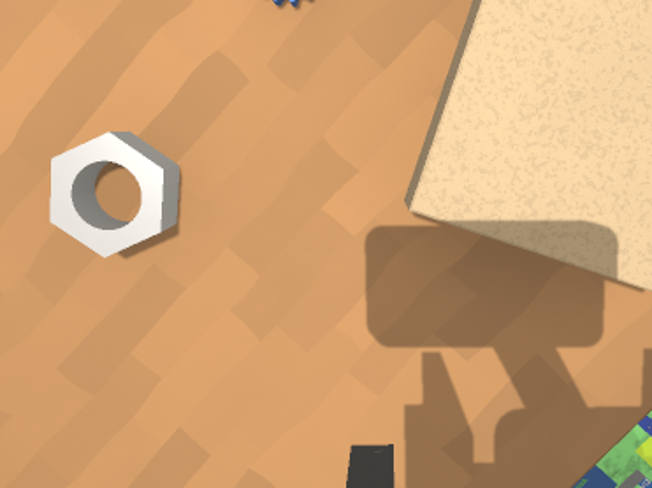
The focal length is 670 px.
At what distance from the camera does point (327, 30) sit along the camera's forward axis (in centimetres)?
24.5

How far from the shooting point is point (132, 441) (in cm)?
27.9

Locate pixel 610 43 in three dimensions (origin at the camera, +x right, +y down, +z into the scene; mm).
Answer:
(93, -65, 209)

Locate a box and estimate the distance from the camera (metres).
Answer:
[621,27], 0.208 metres

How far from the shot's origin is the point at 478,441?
270mm

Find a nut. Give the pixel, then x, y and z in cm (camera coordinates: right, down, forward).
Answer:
(83, 200), at (-8.7, -1.6, 25.0)

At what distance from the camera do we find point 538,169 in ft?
0.714

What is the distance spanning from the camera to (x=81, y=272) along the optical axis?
267 millimetres

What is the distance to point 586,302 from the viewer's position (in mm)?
257

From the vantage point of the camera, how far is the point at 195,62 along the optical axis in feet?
0.820

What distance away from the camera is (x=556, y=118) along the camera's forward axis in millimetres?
214

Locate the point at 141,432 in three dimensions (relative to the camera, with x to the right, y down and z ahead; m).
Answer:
(-0.074, 0.076, 0.278)
